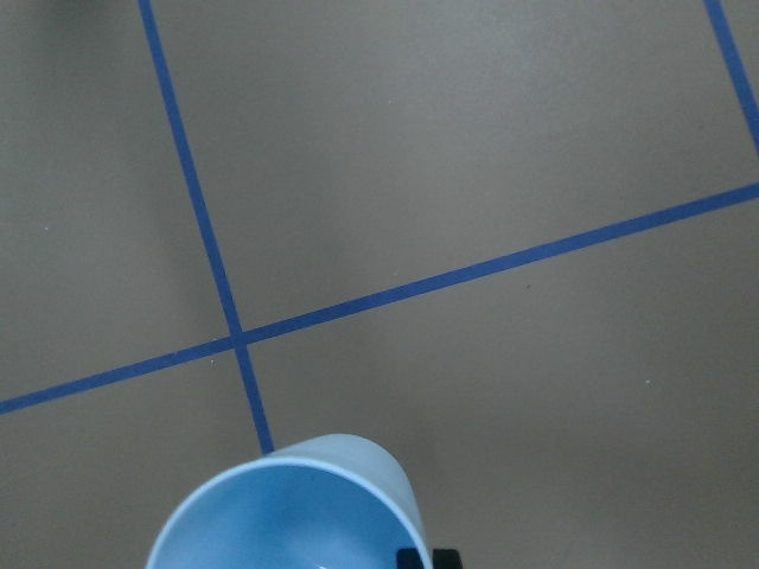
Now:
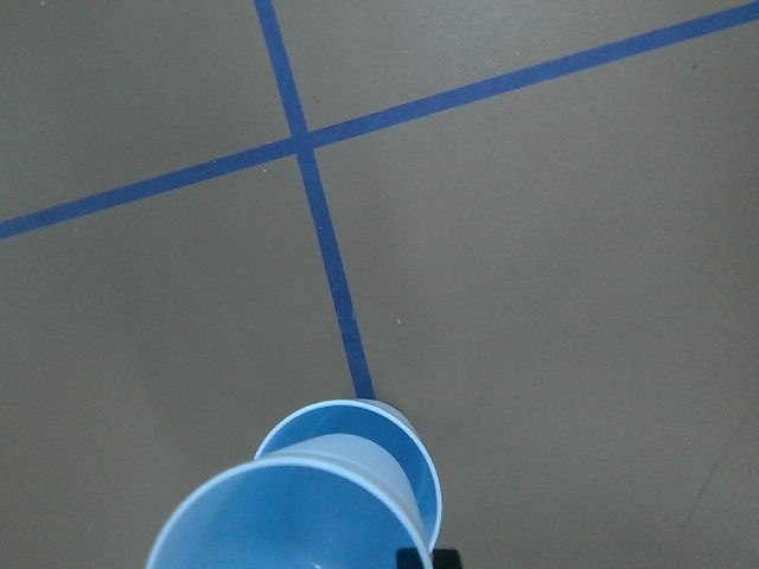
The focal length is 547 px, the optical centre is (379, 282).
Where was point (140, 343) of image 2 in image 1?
[128, 488]
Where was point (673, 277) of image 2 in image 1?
[510, 449]
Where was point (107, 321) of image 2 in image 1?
[104, 471]
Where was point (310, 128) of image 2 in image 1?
[244, 329]
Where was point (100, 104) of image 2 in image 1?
[92, 308]
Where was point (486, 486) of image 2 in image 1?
out of view
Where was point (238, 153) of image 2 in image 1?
[193, 347]
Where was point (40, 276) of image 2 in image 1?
[56, 437]
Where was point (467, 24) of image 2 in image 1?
[358, 250]
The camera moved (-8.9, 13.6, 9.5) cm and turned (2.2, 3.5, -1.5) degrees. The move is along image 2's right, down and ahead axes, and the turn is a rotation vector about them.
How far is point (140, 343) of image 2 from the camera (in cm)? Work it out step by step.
In image 1: (128, 488)
Lens distortion: small
Corrected for the turn = (128, 488) rotated by (-2.2, -3.5, 1.5) degrees = (76, 512)
Parallax in y = 512 - 343 = 169 px
Pixels from centre = 512 - 282 = 230 px
Depth = (focal length * move down - pixels from centre * move ahead) / parallax = (547 * 13.6 - 230 * 9.5) / 169 = (7439.2 - 2185) / 169 = 5254.2 / 169 = 31.1 cm
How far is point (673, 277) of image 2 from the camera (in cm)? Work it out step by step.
In image 1: (510, 449)
Lens distortion: small
Corrected for the turn = (510, 449) rotated by (-2.2, -3.5, 1.5) degrees = (472, 473)
Parallax in x = 472 - 673 = -201 px
Pixels from centre = 472 - 379 = 93 px
Depth = (focal length * move right - pixels from centre * move ahead) / parallax = (547 * (-8.9) - 93 * 9.5) / (-201) = (-4868.3 - 883.5) / (-201) = -5751.8 / (-201) = 28.6 cm
